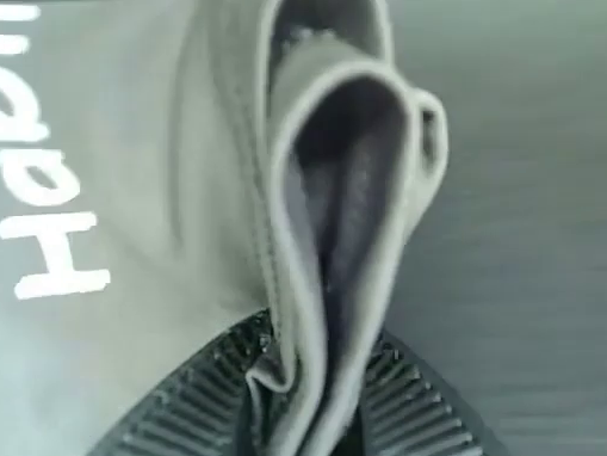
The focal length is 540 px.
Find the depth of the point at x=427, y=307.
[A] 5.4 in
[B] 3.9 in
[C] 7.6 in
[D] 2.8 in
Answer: A
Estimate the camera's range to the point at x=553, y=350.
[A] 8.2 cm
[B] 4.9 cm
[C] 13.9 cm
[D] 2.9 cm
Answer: C
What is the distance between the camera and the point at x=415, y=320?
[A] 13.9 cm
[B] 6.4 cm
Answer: A
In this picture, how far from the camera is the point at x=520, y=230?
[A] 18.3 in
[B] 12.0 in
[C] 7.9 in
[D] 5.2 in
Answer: D
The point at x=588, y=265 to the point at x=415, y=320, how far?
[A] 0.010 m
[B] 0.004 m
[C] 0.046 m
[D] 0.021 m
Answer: C
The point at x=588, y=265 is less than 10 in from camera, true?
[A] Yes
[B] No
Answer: A
